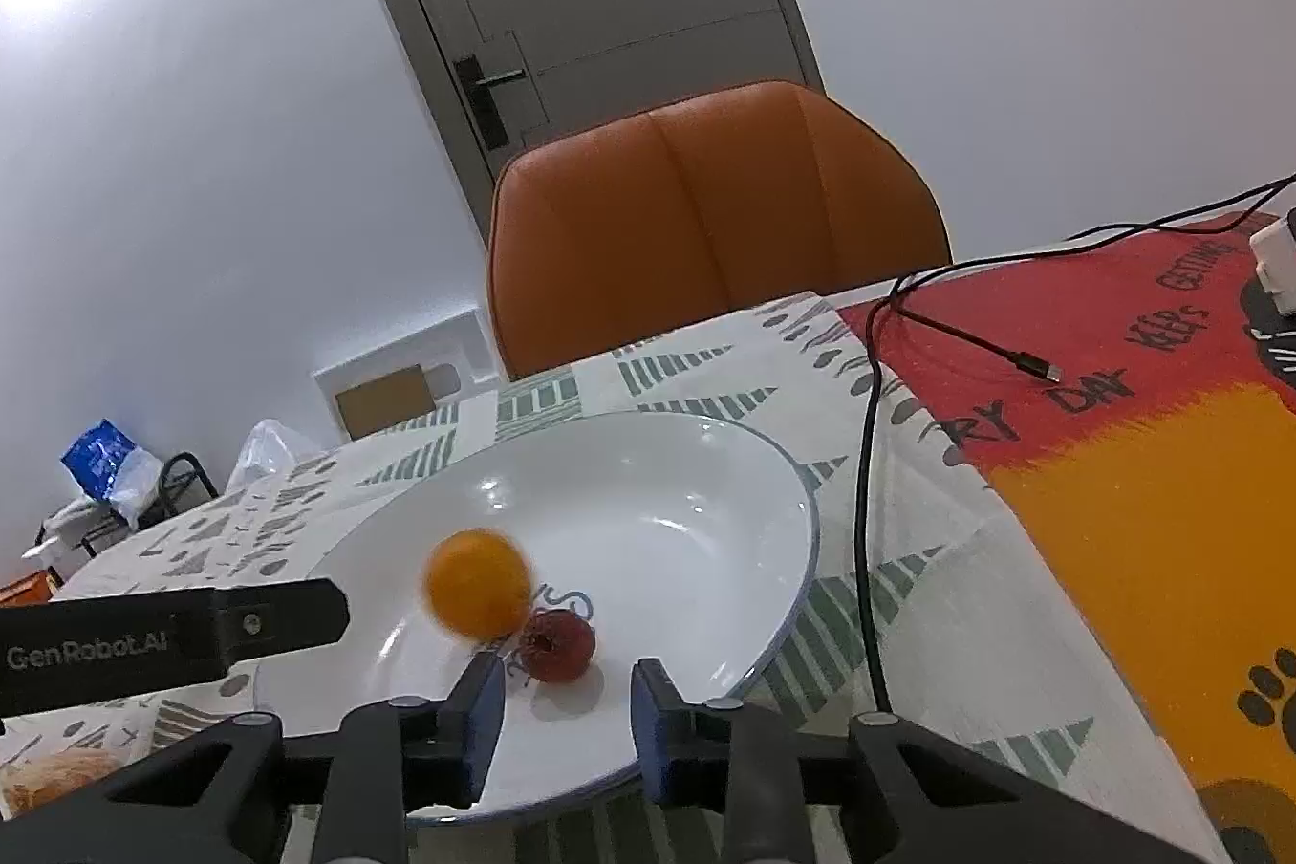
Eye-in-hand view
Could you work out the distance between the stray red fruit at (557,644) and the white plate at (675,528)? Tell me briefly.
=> roughly 0.076 meters
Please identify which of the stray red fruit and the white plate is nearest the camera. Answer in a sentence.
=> The stray red fruit sits closer.
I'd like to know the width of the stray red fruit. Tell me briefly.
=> Around 0.024 meters, I'd say.
